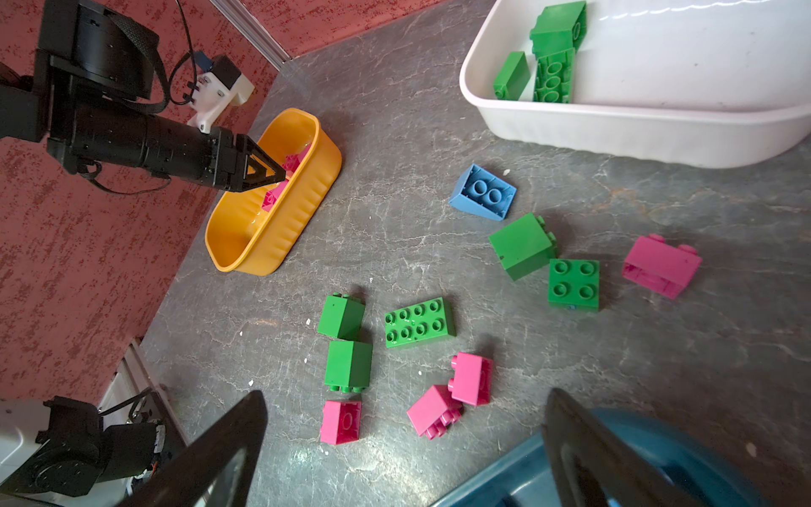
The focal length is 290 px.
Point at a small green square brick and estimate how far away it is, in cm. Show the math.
Pixel: (525, 247)
Endpoints: (512, 222), (538, 268)
Apparent size = sqrt((538 - 512)^2 + (268 - 222)^2) = 53 px
True size: about 4.1 cm
Depth = focal length * true size / apparent size = 290 * 4.1 / 53 = 22.4 cm
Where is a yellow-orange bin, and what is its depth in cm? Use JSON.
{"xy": [268, 231], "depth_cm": 38.5}
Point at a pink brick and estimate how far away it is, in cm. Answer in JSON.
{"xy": [660, 266], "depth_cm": 17.4}
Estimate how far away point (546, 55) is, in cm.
29.7
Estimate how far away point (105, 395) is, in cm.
61.2
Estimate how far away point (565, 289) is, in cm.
20.3
